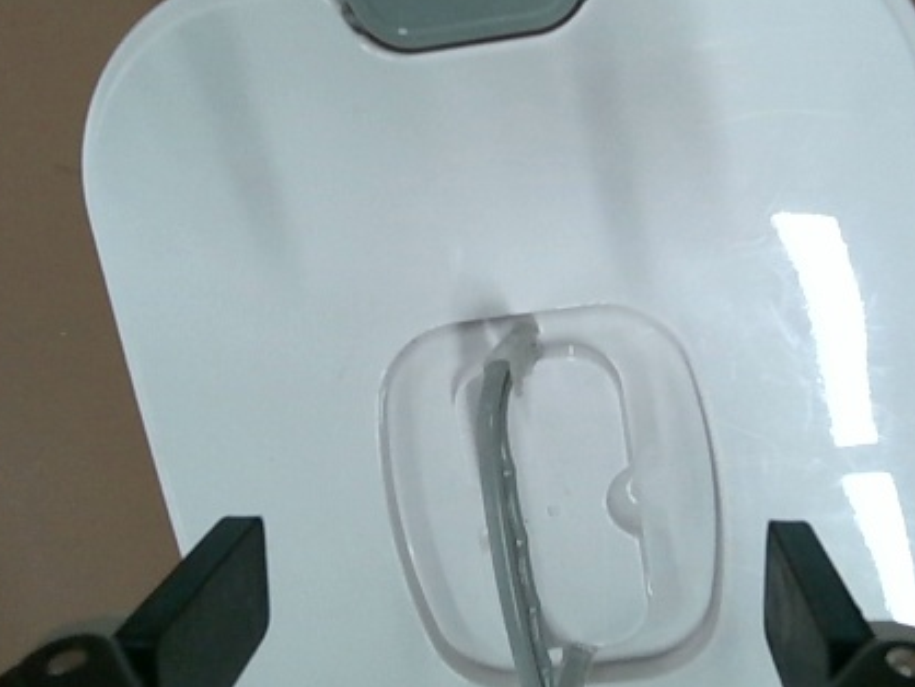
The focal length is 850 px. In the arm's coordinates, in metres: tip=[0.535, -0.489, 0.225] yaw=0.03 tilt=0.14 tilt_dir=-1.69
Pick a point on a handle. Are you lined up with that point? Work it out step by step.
Handle: pixel (519, 552)
Where the gripper would land: (538, 401)
Error right in the image ~ -0.006 m
Error up in the image ~ -0.045 m
Image right, in the arm's axes = (cos(yaw), sin(yaw)) = (cos(0.03), sin(0.03)) = (1.000, 0.030)
Image up, in the arm's axes = (-sin(yaw), cos(yaw)) = (-0.030, 1.000)
Move = error right * image right + error up * image up = -0.006 * (1.000, 0.030) + (-0.045) * (-0.030, 1.000) = (-0.005, -0.045) m
Goal = tip + move = (0.535, -0.489) + (-0.005, -0.045) = (0.530, -0.534) m
Length of the move = sqrt((-0.005)**2 + (-0.045)**2) = 0.045 m
Lined up (within 0.02 m)? 0.045 >= 0.02, so no
